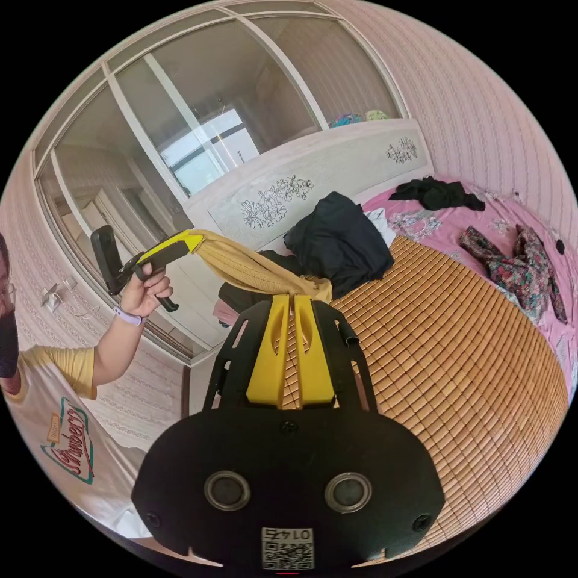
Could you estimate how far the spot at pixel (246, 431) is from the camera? about 41mm
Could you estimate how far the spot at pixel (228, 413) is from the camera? about 46mm
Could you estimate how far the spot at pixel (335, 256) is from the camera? about 489mm
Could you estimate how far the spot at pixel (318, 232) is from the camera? about 502mm
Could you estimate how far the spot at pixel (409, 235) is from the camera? about 534mm
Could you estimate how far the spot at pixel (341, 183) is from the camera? about 762mm
